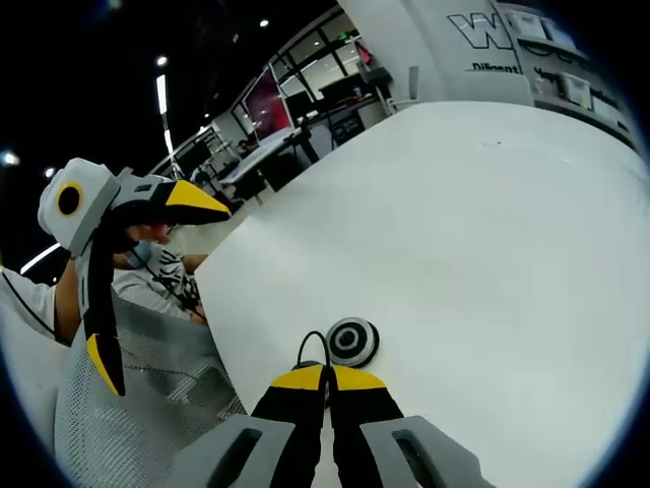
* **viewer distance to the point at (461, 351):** 5 inches
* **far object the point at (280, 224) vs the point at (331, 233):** the point at (280, 224)
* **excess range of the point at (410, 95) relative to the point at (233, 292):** 45 inches
